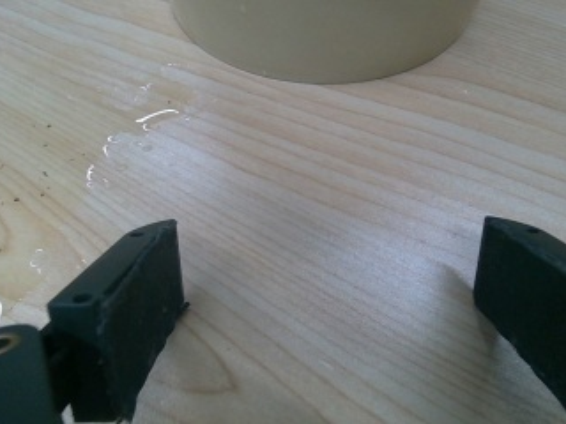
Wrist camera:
**Question:** Point x=257, y=209 closer than 19 centimetres to the lens?
**Answer:** Yes.

**Question:** From this vantage point, how far off is point x=122, y=271?
**Answer:** Approximately 6.1 centimetres.

**Question:** Please report the distance between the lens and point x=494, y=246.
**Answer:** Approximately 8.1 centimetres.

**Question:** Point x=395, y=306 further away than point x=15, y=405?
**Answer:** Yes.

**Question:** If I'm looking through this camera, how far away is point x=285, y=154?
**Answer:** Approximately 12.6 centimetres.

